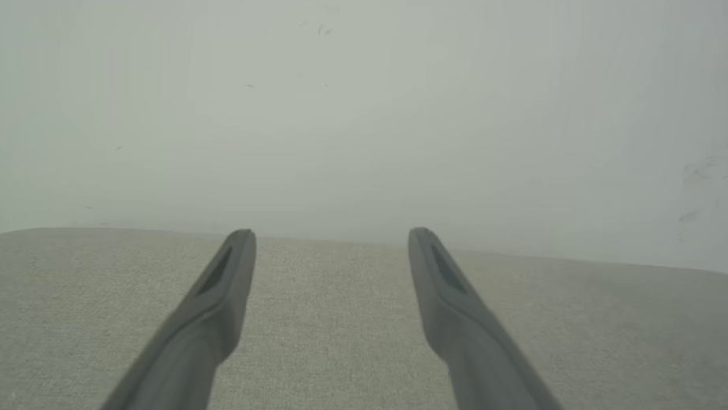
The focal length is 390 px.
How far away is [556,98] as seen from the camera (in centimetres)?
65.7

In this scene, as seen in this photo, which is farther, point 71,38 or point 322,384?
point 71,38

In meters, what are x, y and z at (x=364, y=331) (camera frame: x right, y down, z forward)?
(0.000, 0.108, 0.333)

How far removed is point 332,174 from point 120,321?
0.41 m

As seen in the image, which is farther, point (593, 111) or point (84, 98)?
point (593, 111)

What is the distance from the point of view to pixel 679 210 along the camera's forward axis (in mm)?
769

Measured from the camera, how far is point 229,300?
80mm

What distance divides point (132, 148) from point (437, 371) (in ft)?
1.90

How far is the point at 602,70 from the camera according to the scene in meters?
0.65

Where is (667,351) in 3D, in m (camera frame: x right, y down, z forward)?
(0.282, 0.136, 0.363)

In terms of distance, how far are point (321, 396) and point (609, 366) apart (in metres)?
0.25

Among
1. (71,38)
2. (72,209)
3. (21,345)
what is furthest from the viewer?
(72,209)

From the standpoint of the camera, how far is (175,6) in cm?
54.5

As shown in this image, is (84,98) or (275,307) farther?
(84,98)

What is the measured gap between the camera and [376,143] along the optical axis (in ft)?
2.14

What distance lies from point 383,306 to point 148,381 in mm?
321

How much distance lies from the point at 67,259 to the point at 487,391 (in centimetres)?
45.9

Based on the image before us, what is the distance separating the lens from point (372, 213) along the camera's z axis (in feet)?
2.30

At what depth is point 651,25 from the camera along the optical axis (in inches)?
24.69

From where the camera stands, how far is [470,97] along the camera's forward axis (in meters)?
0.64

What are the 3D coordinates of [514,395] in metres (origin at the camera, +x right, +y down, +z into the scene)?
(0.024, 0.030, 0.062)

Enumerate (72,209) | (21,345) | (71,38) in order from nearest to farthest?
1. (21,345)
2. (71,38)
3. (72,209)

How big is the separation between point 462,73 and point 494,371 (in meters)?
0.62
